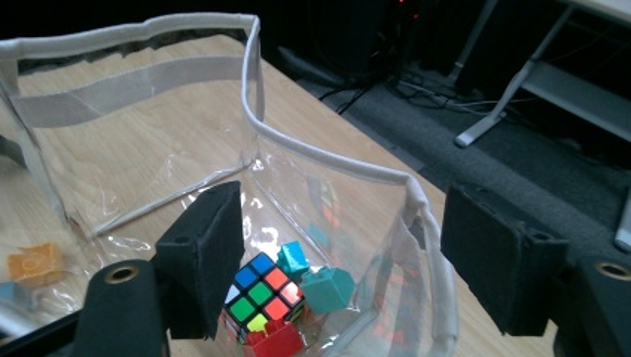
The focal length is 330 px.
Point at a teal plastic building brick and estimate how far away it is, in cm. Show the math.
Pixel: (328, 286)
Endpoints: (306, 297), (354, 281)
Size in pixels = sqrt((354 - 306)^2 + (297 - 281)^2) = 51 px
Real size ≈ 4.3 cm
Depth = focal length * real size / size in pixels = 330 * 4.3 / 51 = 27.8 cm
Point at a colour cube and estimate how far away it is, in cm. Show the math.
Pixel: (264, 299)
Endpoints: (230, 331), (286, 275)
Size in pixels = sqrt((286 - 230)^2 + (331 - 275)^2) = 79 px
Real size ≈ 6.3 cm
Depth = focal length * real size / size in pixels = 330 * 6.3 / 79 = 26.3 cm
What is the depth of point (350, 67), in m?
1.644
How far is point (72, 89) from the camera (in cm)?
21.1
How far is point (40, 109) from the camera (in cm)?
20.2
